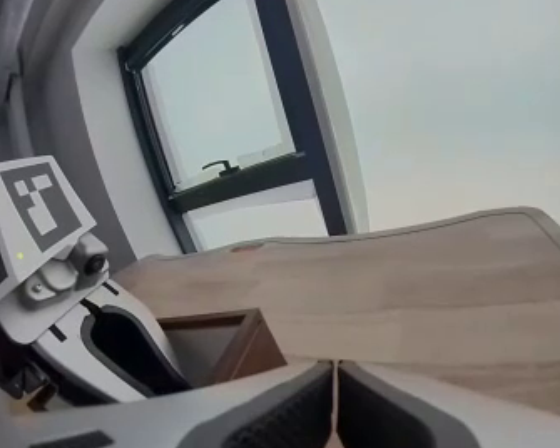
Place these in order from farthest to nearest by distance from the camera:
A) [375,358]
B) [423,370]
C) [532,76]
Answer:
[532,76], [375,358], [423,370]

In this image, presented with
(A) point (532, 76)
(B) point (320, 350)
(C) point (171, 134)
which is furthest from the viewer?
(C) point (171, 134)

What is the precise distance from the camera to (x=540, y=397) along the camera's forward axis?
0.096m

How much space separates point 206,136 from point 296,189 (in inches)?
20.61

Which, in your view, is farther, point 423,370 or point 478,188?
point 478,188

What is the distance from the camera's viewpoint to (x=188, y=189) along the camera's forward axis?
131.2cm

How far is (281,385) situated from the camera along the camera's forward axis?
0.082 metres

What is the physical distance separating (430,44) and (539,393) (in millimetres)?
902

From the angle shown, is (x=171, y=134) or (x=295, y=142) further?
(x=171, y=134)

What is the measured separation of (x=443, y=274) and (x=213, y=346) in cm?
28.4

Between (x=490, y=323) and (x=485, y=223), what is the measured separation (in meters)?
0.264

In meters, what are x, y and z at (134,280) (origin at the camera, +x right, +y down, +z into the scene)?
(-0.495, 0.180, 0.814)

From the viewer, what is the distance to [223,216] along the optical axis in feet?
4.228

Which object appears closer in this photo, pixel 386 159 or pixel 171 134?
pixel 386 159

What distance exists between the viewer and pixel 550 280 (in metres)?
0.179

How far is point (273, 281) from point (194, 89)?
1.047 m

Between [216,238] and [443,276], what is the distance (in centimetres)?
123.4

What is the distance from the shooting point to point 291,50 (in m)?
0.744

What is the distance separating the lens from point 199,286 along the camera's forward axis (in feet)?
1.822

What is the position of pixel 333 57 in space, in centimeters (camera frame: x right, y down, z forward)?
(16.2, -57.9, 77.6)

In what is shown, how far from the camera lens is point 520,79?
0.492 metres

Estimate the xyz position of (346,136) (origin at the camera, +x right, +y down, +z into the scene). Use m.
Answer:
(0.230, -0.318, 0.856)

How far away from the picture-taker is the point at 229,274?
55.7 centimetres
